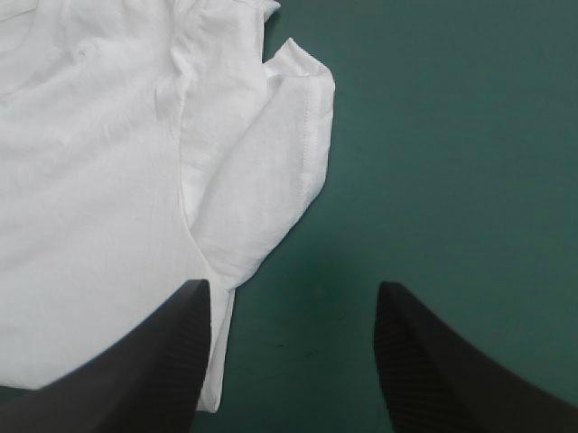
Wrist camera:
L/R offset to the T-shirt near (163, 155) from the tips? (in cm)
That's 8.8 cm left.

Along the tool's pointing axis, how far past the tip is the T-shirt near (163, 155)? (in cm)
Something like 19.7 cm.

